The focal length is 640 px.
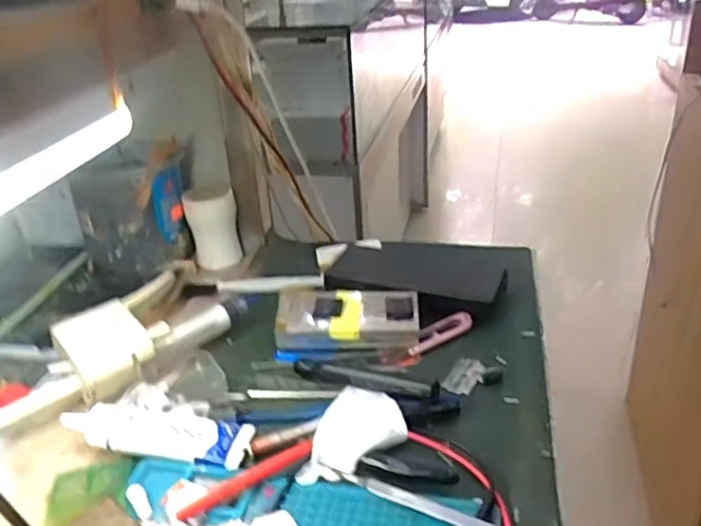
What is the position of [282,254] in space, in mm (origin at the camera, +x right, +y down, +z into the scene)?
(-77, -9, 726)

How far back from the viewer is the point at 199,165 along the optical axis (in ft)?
2.334

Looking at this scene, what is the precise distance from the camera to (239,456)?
448 mm

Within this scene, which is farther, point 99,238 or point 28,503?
point 99,238

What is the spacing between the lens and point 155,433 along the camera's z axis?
0.459 meters

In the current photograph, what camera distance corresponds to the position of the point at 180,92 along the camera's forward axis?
0.646m

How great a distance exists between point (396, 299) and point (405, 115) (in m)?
1.734

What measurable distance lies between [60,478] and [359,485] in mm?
209

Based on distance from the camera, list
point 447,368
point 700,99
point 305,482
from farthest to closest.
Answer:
point 700,99 → point 447,368 → point 305,482

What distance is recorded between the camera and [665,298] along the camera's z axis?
1.258m

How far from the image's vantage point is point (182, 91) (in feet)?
2.111

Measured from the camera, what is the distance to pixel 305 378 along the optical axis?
522 millimetres

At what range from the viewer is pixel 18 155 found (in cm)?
50.2

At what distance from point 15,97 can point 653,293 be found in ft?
3.860

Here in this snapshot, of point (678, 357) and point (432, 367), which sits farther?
point (678, 357)

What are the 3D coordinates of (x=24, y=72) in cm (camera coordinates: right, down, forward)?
(-23.5, -13.7, 46.4)

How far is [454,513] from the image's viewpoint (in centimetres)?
39.0

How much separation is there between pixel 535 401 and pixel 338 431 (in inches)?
6.06

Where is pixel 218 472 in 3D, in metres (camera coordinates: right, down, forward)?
(-0.090, 0.144, 0.440)

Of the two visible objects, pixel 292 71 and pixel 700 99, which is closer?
pixel 700 99

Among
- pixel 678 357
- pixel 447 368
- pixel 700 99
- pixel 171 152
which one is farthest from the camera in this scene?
pixel 678 357

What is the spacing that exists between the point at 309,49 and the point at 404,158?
1.176 meters

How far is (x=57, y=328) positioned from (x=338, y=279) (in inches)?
9.80
